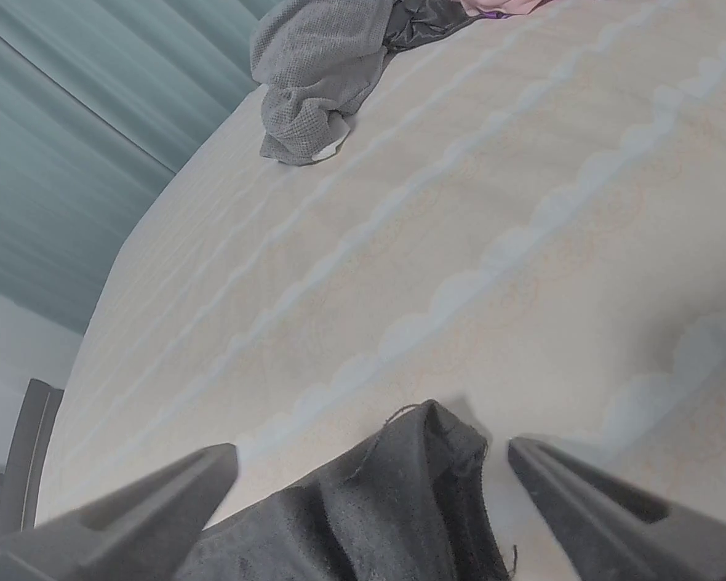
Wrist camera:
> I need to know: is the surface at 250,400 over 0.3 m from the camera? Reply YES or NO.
NO
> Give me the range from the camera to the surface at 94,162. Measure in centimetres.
Roughly 120 cm.
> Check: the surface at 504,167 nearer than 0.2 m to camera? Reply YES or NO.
YES
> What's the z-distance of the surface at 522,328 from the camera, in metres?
Estimated at 0.11 m.
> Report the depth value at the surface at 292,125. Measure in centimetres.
Looks like 25 cm.
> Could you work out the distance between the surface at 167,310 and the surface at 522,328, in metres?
I'd say 0.38 m.
